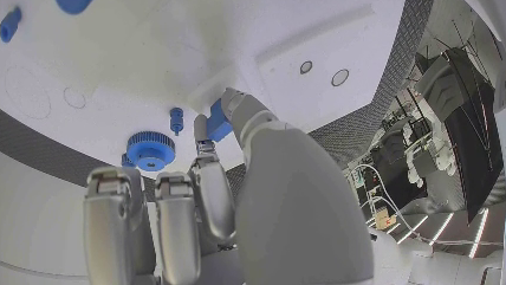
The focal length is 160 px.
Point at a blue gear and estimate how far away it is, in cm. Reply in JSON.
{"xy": [148, 149], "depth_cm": 16.6}
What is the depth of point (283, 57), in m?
0.12
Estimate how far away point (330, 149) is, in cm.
36.0
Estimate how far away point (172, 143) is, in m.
0.19
